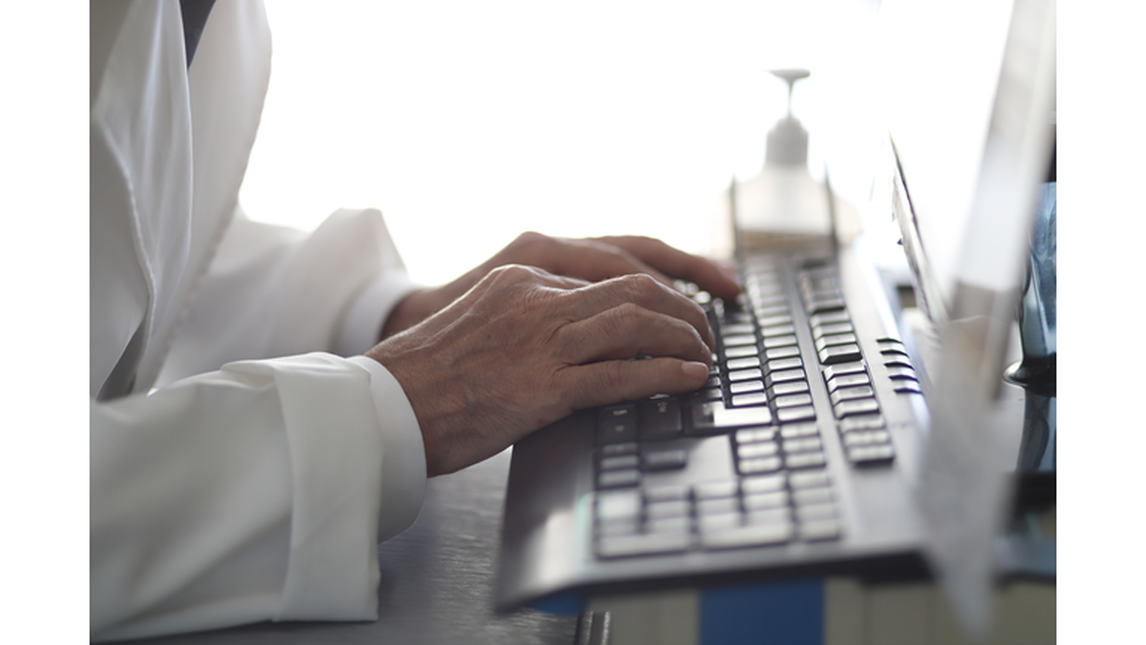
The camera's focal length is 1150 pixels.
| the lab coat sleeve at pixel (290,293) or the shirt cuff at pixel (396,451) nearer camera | The shirt cuff |
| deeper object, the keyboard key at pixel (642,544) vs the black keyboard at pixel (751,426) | The black keyboard |
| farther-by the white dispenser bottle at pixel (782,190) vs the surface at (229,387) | 396 mm |
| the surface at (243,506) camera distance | 502 mm |
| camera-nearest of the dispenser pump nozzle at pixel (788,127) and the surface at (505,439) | The surface at (505,439) |
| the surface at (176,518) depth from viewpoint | 502 mm |
